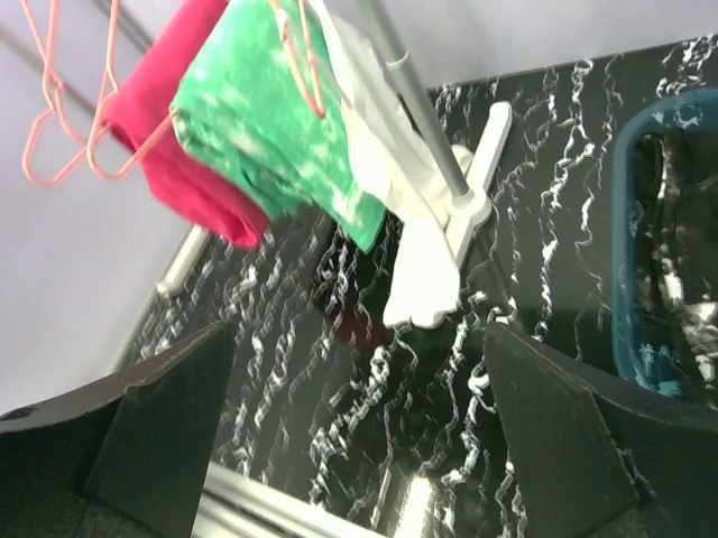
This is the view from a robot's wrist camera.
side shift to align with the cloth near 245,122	4.7 inches left.
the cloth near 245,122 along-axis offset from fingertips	13.0 inches.
